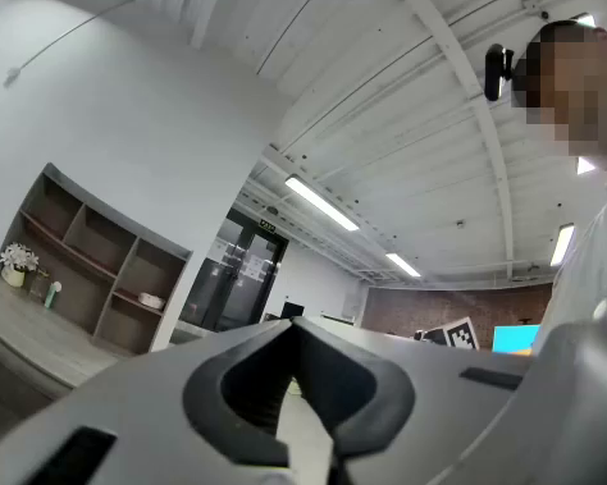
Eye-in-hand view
How far away from the viewer does the point at (297, 238) sit in feet? Return JSON.
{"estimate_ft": 13.5}
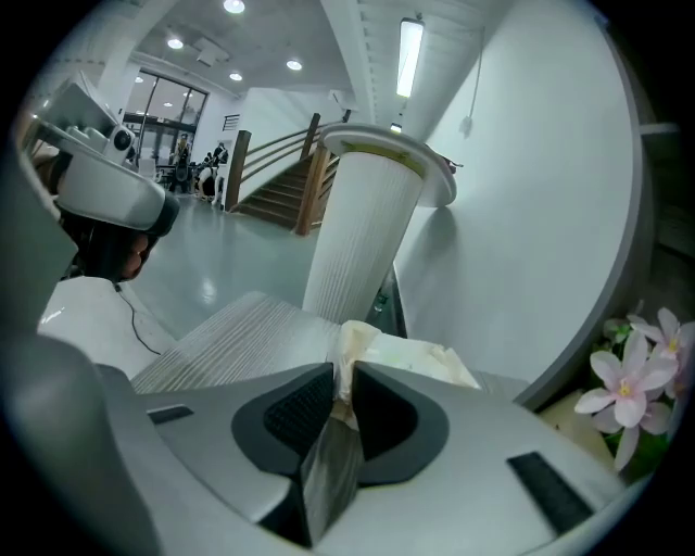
How far away from the viewer does the point at (416, 159) sit in feet? Return JSON.
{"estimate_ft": 1.1}
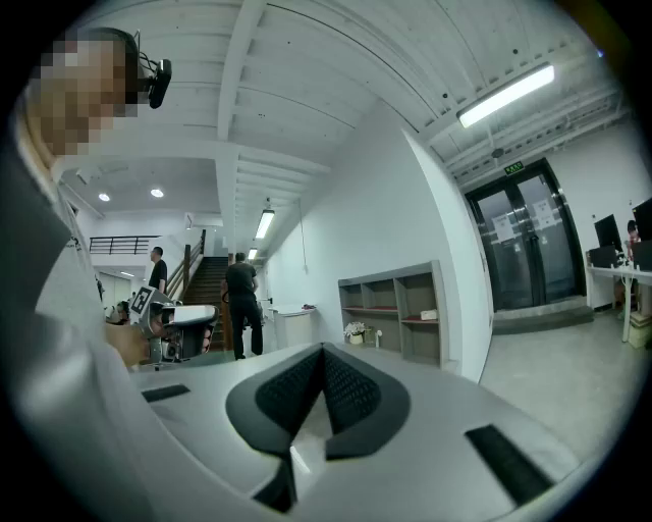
How far away from the viewer does the tissues near (428, 315) sit in feet? Return JSON.
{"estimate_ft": 2.4}
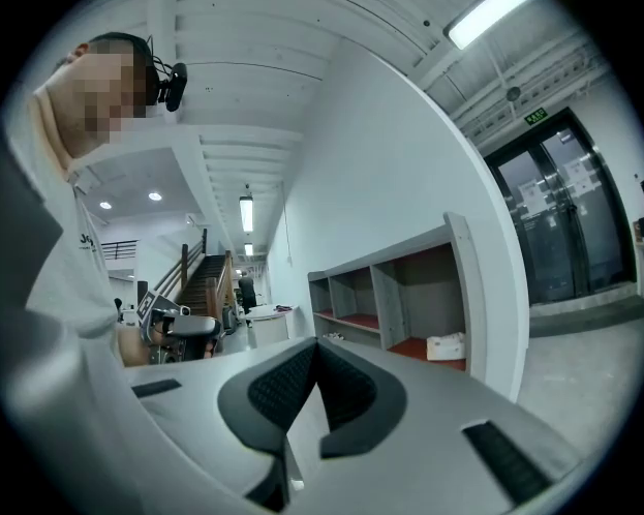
How far away from the viewer does the point at (310, 195) sit in feet? Return JSON.
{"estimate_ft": 4.1}
